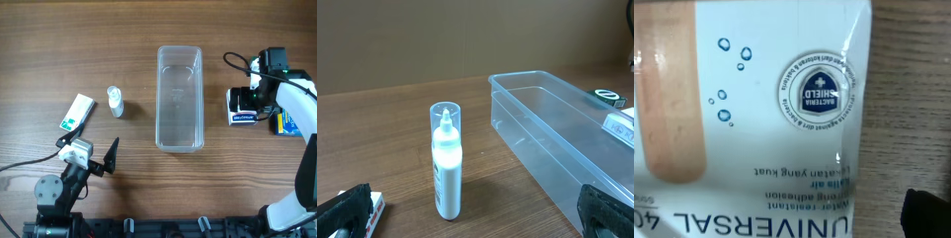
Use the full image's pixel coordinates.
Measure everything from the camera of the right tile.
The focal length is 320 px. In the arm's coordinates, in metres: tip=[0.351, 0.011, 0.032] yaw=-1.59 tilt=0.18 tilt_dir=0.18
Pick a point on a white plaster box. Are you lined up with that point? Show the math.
White plaster box: at (739, 108)
Where the gripper would land: (757, 198)
Gap right in the picture ≈ -0.005 m
Gap up in the picture ≈ 0.029 m
Picture right, in the arm's axes = (cos(yaw), sin(yaw)) = (cos(-1.59), sin(-1.59)) = (-0.019, -1.000)
Picture up, in the arm's axes = (-sin(yaw), cos(yaw)) = (1.000, -0.019)
Move = gap right × picture right + gap up × picture up = -0.005 × (-0.019, -1.000) + 0.029 × (1.000, -0.019) = (0.029, 0.004) m
New position = tip + move = (0.351, 0.011) + (0.029, 0.004) = (0.380, 0.015) m
Distance to move = √(0.029² + 0.004²) = 0.029 m
Lined up (within 0.02 m)? 0.029 ≥ 0.02, so no
